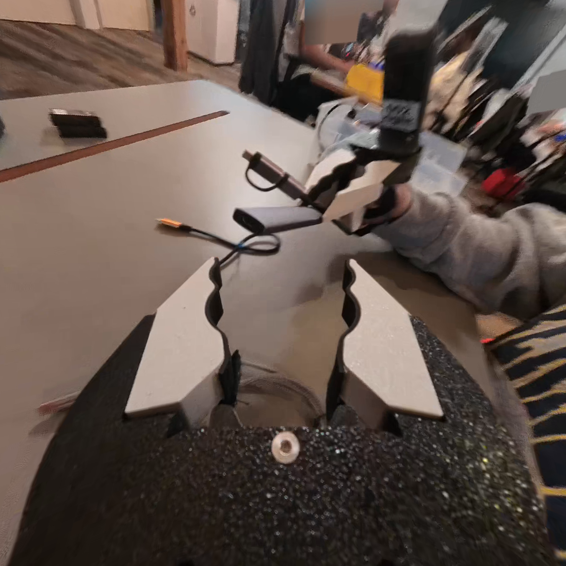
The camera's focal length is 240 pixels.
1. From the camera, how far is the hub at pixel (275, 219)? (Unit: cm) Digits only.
14.1
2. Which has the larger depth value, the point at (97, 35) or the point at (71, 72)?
point at (97, 35)
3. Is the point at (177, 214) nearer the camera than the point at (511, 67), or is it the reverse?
point at (177, 214)
